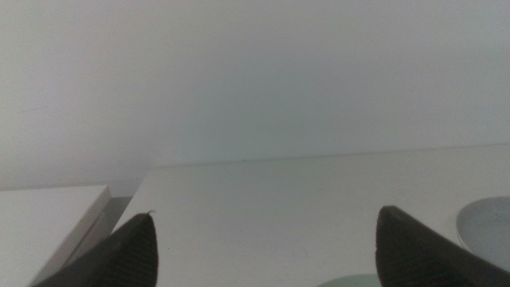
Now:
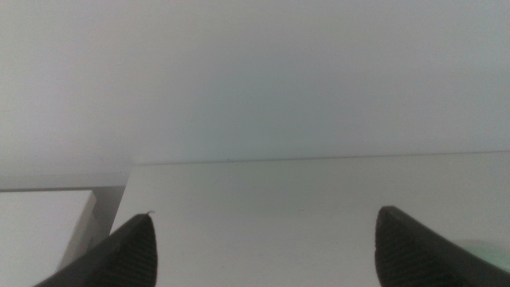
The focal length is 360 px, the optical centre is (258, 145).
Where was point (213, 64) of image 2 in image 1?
[226, 52]
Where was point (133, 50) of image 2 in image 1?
[155, 39]
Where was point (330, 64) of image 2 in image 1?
[334, 49]
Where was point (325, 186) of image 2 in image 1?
[339, 173]
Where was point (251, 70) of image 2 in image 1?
[261, 57]
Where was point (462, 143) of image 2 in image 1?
[474, 136]
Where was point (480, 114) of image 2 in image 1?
[486, 101]
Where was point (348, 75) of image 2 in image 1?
[352, 60]
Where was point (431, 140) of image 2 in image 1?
[442, 133]
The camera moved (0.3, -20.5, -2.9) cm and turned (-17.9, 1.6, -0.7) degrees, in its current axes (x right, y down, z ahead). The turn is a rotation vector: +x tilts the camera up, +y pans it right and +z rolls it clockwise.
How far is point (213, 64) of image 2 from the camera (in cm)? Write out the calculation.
Match in image 1: (226, 52)
Lens distortion: small
Corrected for the turn = (226, 52) rotated by (17.9, -1.6, 0.7) degrees = (212, -84)
Parallax in y = -84 - 64 = -148 px
Pixels from centre = -84 - 145 = -229 px
Depth = (focal length * move down - pixels from centre * move ahead) / parallax = (360 * (-20.5) - (-229) * (-2.9)) / (-148) = (-7380 - 664.1) / (-148) = -8044.1 / (-148) = 54.4 cm
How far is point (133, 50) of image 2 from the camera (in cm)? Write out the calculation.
Match in image 1: (155, 39)
Lens distortion: small
Corrected for the turn = (155, 39) rotated by (17.9, -1.6, 0.7) degrees = (128, -104)
Parallax in y = -104 - 50 = -154 px
Pixels from centre = -104 - 145 = -249 px
Depth = (focal length * move down - pixels from centre * move ahead) / parallax = (360 * (-20.5) - (-249) * (-2.9)) / (-154) = (-7380 - 722.1) / (-154) = -8102.1 / (-154) = 52.6 cm
